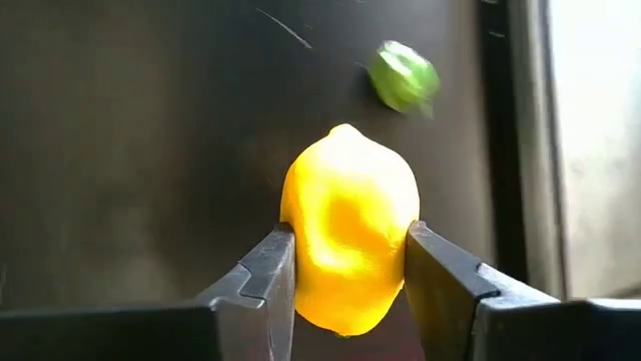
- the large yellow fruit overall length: 63 mm
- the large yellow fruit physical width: 39 mm
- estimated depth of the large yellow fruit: 97 mm
